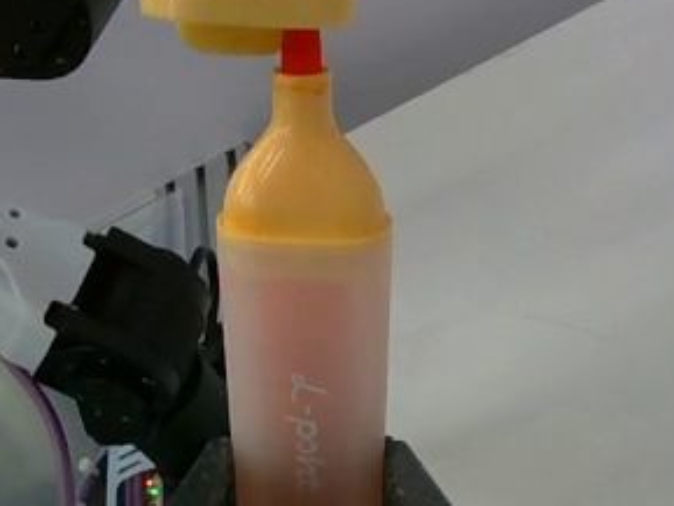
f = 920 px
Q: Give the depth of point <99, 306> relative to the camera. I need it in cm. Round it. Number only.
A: 44
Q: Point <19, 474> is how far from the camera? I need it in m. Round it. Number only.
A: 0.61
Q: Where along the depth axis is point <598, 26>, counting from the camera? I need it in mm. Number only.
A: 657
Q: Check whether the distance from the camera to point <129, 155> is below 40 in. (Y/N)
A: Y
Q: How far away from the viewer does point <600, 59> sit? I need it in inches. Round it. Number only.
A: 25
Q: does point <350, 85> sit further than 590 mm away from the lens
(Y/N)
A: Y
